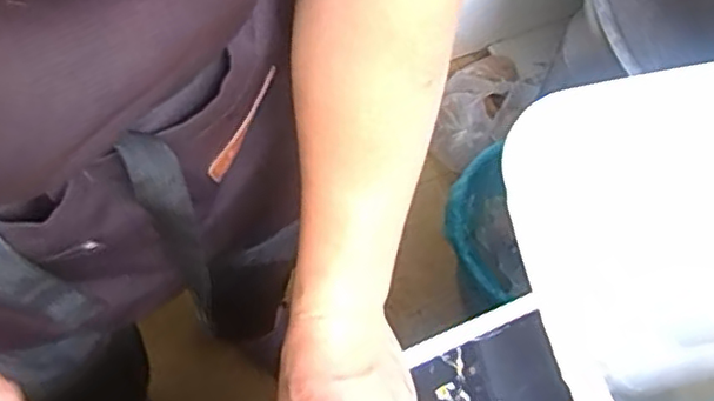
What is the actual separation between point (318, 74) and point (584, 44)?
728 mm

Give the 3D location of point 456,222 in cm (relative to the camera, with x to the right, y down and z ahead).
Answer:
(14.2, 2.8, 102.7)

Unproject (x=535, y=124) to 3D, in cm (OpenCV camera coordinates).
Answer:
(11.8, -5.1, 47.0)

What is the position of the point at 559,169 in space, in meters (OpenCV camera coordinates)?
(0.137, -0.022, 0.487)

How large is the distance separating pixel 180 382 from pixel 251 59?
912 millimetres

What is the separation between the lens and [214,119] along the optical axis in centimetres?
38.3

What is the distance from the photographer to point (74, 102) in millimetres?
251

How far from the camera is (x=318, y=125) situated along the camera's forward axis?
15.07 inches

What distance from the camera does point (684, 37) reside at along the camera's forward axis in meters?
0.957

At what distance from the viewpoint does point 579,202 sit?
49.9cm

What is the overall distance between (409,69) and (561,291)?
221mm

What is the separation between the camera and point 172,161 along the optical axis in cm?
35.0

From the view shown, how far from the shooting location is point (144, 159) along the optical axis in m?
0.339

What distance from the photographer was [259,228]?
25.12 inches

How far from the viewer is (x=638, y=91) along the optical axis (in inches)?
18.79
